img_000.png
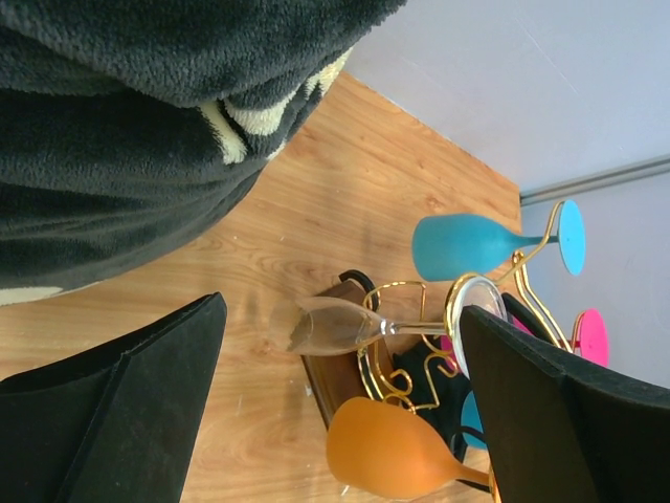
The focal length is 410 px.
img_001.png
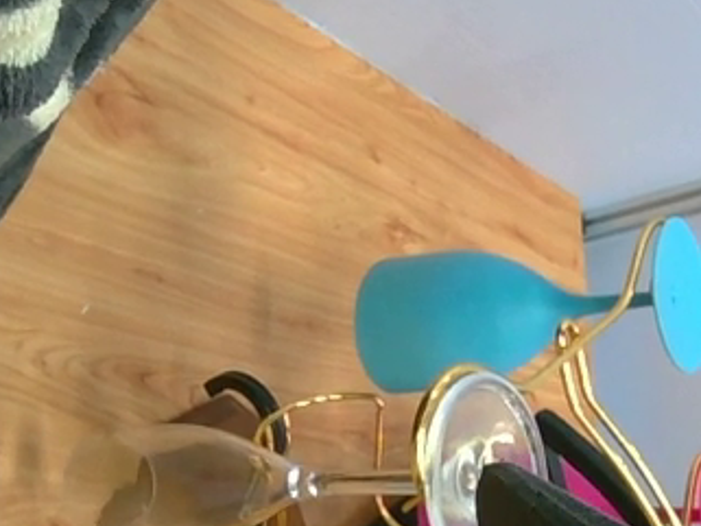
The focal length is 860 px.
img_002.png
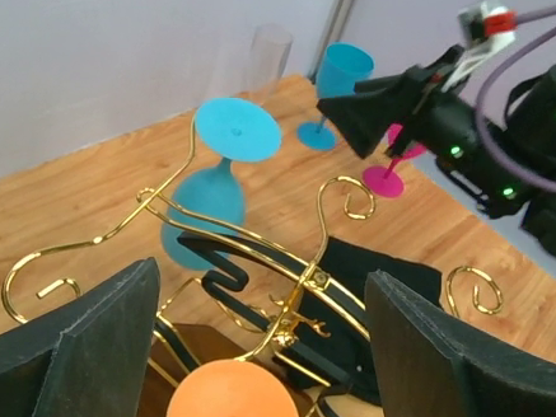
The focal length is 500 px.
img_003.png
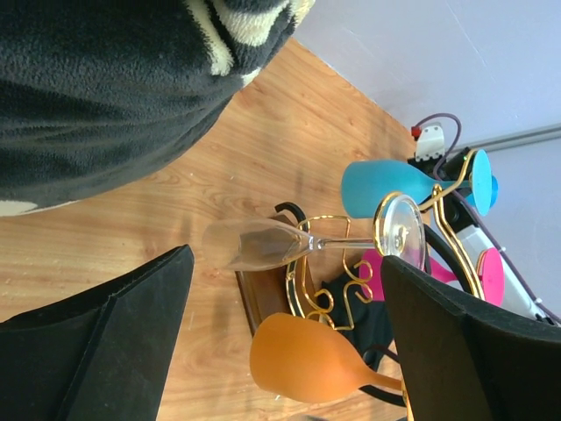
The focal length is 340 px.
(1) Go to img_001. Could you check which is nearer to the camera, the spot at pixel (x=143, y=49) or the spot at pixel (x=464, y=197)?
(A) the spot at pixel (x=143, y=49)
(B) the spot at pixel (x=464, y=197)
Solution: (A)
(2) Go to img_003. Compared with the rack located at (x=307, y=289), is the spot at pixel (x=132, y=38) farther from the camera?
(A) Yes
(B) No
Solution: (B)
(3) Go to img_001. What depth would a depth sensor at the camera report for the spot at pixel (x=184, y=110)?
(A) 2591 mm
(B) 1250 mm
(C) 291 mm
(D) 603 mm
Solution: (D)
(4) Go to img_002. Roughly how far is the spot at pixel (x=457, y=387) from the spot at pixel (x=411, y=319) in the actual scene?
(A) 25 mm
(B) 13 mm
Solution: (A)
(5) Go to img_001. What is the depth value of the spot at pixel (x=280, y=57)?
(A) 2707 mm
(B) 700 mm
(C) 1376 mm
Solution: (B)
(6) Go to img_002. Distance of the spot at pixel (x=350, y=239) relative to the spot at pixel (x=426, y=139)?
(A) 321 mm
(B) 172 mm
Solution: (A)
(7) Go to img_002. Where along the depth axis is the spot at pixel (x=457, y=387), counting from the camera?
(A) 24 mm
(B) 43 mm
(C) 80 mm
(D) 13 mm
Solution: (C)
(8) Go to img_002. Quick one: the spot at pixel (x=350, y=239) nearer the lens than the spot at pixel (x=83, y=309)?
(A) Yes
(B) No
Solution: (B)
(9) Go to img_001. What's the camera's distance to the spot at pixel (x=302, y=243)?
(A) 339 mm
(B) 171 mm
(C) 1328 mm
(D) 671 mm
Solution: (D)
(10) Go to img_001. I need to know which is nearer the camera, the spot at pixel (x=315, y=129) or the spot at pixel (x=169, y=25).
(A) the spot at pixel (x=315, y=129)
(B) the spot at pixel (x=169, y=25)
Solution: (B)
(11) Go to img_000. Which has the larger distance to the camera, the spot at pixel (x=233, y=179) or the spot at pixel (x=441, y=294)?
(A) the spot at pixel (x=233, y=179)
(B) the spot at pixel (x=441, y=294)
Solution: (B)
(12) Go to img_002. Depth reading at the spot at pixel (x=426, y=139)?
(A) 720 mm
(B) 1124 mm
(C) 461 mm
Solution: (C)
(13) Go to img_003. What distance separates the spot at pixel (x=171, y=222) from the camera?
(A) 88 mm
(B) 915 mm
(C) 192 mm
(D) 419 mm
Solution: (D)
